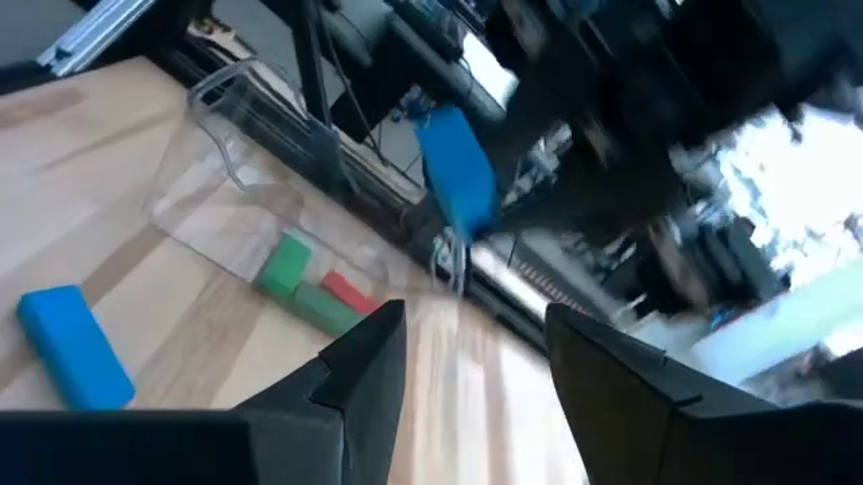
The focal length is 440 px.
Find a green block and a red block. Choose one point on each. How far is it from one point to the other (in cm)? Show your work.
Green block: at (277, 280), depth ≈ 36.4 cm
Red block: at (337, 284), depth ≈ 41.6 cm
Gap in the image plane ≈ 3.9 cm
Depth gap = 41.6 - 36.4 = 5.2 cm
Total distance = √(gap in the image plane² + depth gap²) = √(3.9² + 5.2²) = 6.5 cm
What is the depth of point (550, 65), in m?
0.185
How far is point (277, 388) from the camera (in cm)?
6.4
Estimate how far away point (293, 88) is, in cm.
47.0
